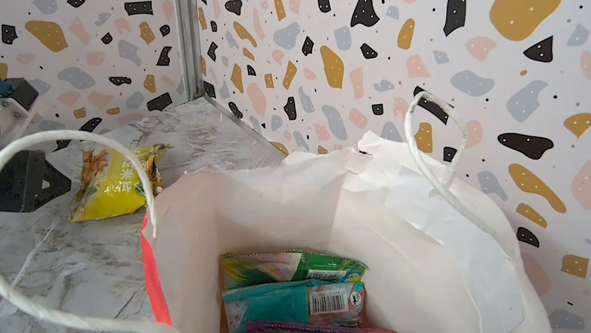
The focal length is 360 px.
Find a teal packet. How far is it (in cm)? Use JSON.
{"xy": [309, 301], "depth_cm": 32.7}
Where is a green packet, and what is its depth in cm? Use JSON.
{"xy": [248, 270], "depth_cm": 32.7}
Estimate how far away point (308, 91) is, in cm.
59.6
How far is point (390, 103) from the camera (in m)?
0.49
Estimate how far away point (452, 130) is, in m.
0.44
